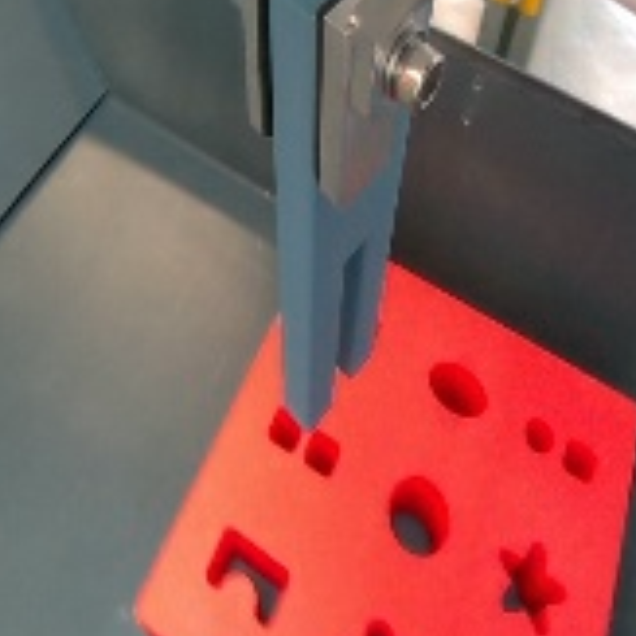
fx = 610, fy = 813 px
Tell me which of pixel [68, 364] and the board located at [271, 552] sits nearer to the lens. Answer in a sentence.

Out of pixel [68, 364] and the board located at [271, 552], closest to the camera is the board located at [271, 552].

pixel [419, 567] vs pixel [513, 25], which is further away
Answer in a sentence.

Out of pixel [419, 567] and pixel [513, 25], the one further from the camera is pixel [513, 25].

Pixel [513, 25] is how far from the board located at [271, 552]? Measure in centimetres. Answer in a sentence.

The board located at [271, 552] and pixel [513, 25] sit about 30.7 centimeters from each other.

Pixel [524, 501] — depth? Measure in centimetres. Answer in a sentence.

Measured from the camera, pixel [524, 501] is 37.3 centimeters away.

I'd like to know the distance between pixel [626, 259] and pixel [68, 364]. Measure in centimetres. Answer in a sentence.

The real-world distance between pixel [626, 259] and pixel [68, 364] is approximately 38.9 centimeters.

So how far is pixel [524, 501] from pixel [610, 450]? Measure in centimetres. Answer in a sentence.

The vector from pixel [524, 501] to pixel [610, 450] has a length of 6.3 centimeters.

